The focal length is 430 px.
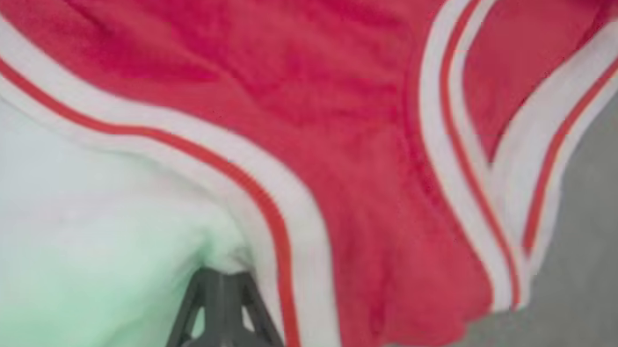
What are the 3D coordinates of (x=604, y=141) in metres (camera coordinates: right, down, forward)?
(0.134, -0.014, 0.227)

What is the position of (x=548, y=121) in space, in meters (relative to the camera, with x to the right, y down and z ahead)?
(0.096, -0.020, 0.198)

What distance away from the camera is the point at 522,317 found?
0.17 metres

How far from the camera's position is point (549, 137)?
195mm

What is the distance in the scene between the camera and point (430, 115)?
174 mm

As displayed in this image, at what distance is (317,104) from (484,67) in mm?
74

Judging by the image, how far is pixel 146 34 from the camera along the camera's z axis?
148mm

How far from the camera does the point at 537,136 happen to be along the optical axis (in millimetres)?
195

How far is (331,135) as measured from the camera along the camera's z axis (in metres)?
0.16

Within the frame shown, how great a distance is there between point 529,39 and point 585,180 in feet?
0.22

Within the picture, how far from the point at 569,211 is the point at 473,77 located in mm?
71

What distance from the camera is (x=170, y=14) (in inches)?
6.11

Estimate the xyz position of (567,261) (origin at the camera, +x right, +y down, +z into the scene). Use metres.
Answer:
(0.103, 0.036, 0.192)

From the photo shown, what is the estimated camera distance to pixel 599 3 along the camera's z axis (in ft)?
0.73

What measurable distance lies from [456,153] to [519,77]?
5.3 centimetres

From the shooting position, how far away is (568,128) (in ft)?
0.66
